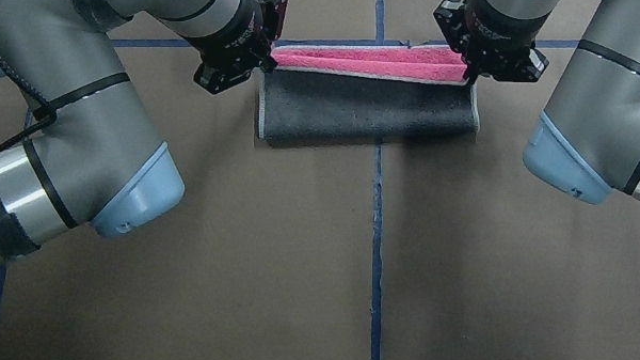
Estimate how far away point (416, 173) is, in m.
0.841
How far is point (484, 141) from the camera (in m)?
0.855
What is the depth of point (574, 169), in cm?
56.2
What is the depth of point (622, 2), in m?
0.558
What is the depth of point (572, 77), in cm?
57.5
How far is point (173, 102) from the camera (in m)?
0.866
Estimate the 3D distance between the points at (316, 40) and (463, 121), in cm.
20.5
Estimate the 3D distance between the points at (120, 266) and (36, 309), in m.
0.094
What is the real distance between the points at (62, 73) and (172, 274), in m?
0.318
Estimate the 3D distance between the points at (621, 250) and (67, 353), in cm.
59.4
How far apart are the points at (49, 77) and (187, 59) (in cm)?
35.0
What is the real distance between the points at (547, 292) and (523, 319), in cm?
4.0
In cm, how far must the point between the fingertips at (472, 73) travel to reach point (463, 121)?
5.5
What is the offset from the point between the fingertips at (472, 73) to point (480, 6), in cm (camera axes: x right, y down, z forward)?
-0.9, -4.6, -16.7
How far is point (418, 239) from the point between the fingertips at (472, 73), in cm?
19.5
